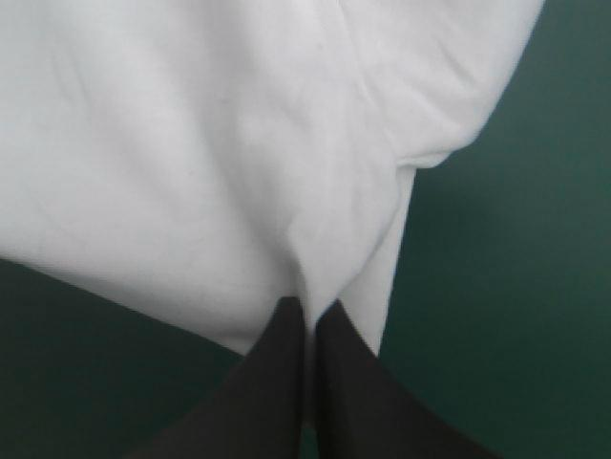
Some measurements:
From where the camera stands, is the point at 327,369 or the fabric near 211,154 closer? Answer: Looks like the point at 327,369.
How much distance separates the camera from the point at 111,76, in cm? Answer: Approximately 14.8 cm.
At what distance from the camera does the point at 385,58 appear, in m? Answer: Roughly 0.145 m from the viewpoint.
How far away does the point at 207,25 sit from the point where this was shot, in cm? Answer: The camera is 14.7 cm from the point at 207,25.
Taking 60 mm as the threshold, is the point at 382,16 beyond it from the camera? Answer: yes
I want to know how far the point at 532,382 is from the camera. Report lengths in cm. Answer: 17.4 cm from the camera.
